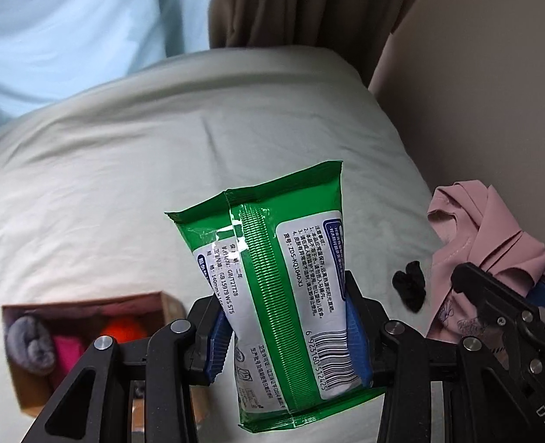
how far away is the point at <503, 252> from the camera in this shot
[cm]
~10.3 cm
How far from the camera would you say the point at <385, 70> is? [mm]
~715 mm
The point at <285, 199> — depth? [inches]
~4.2 in
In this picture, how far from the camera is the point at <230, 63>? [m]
~0.538 m
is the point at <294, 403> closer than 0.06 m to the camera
no
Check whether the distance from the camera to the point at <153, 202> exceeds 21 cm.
yes
